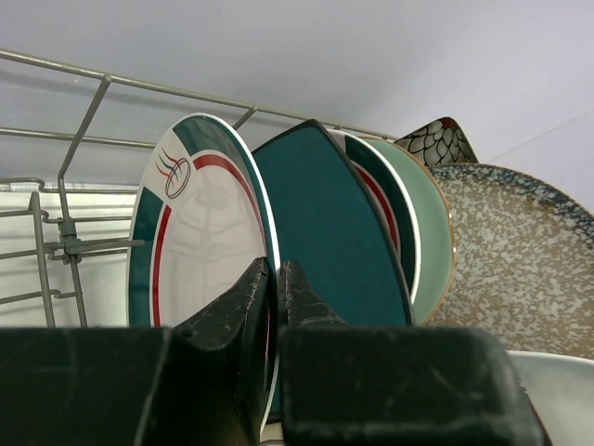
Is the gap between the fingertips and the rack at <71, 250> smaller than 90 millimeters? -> no
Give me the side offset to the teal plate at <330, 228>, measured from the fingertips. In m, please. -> 0.031 meters right
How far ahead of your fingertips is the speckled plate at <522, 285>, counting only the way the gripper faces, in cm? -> about 7.5 centimeters
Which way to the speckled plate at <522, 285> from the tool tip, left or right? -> right
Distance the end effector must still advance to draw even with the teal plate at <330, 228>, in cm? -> about 6.8 centimeters
